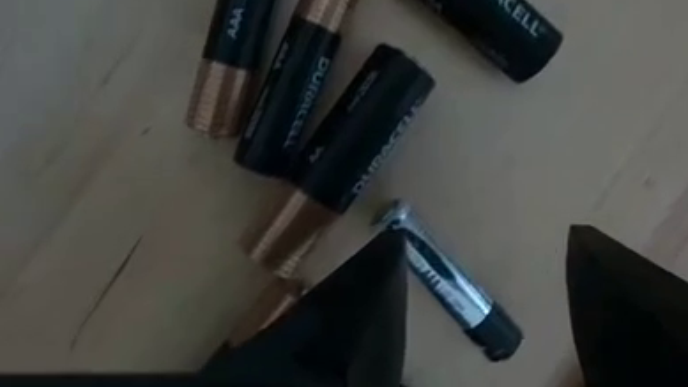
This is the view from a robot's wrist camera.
On which side of the smaller dark battery at <278, 119> do the gripper's jaws appear in the photo, left or right?
Right.

Is the small silvery-capped cylindrical battery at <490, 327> within 4 cm of where the gripper's forward line would pass?
Yep.

Down or up: in the picture, where is the small silvery-capped cylindrical battery at <490, 327> compared with the smaller dark battery at <278, 119>?
Down.

